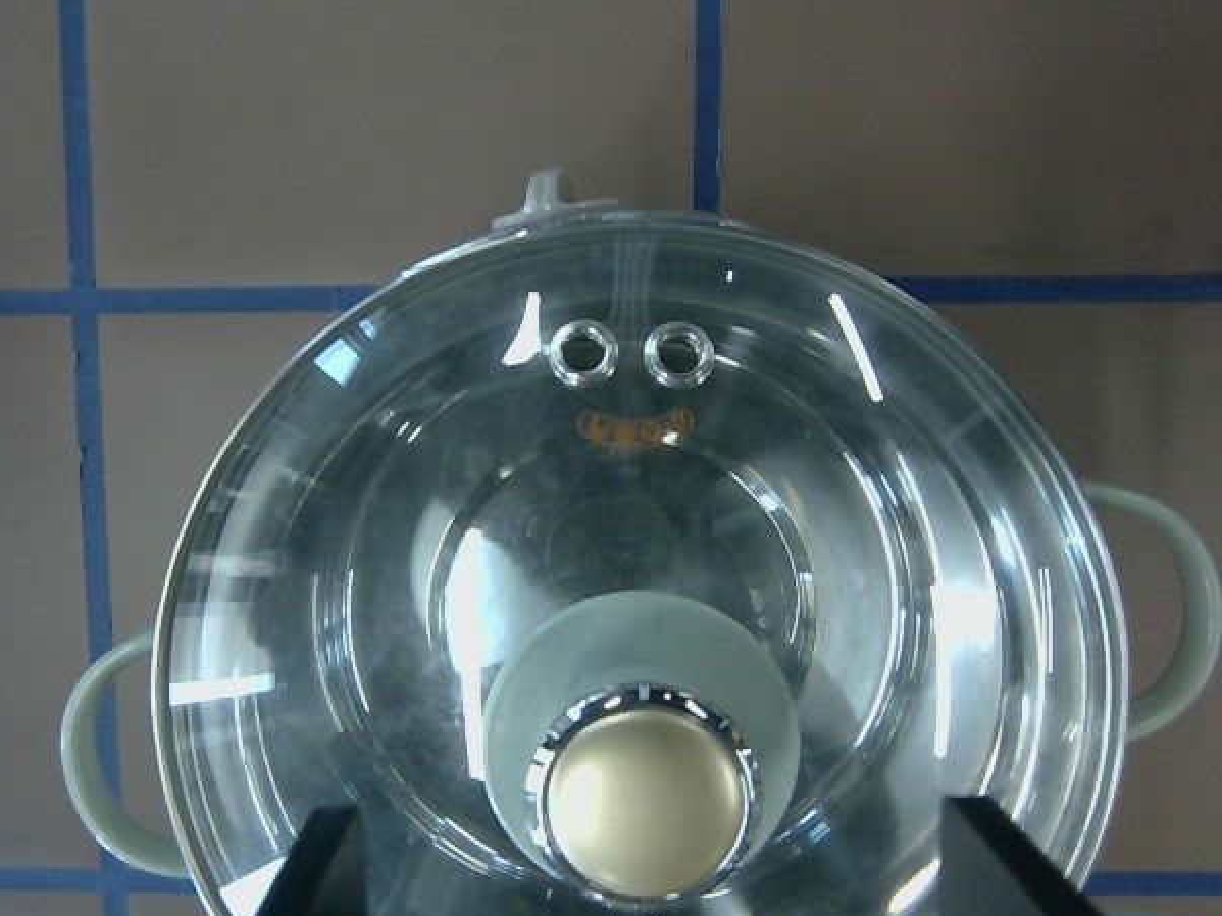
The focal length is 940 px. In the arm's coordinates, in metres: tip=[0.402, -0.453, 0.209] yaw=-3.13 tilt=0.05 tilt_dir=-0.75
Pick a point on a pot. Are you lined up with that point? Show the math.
Pot: at (613, 686)
Where the gripper would land: (642, 778)
Error right in the picture ≈ -0.005 m
Error up in the picture ≈ 0.014 m
Picture right, in the arm's axes = (cos(yaw), sin(yaw)) = (cos(-3.13), sin(-3.13)) = (-1.000, -0.012)
Picture up, in the arm's axes = (-sin(yaw), cos(yaw)) = (0.012, -1.000)
Move = error right × picture right + error up × picture up = -0.005 × (-1.000, -0.012) + 0.014 × (0.012, -1.000) = (0.005, -0.014) m
Target = tip + move = (0.402, -0.453) + (0.005, -0.014) = (0.407, -0.467) m
Length of the move = √(0.005² + (-0.014)²) = 0.015 m
Lined up (within 0.02 m)? 0.015 < 0.02, so yes
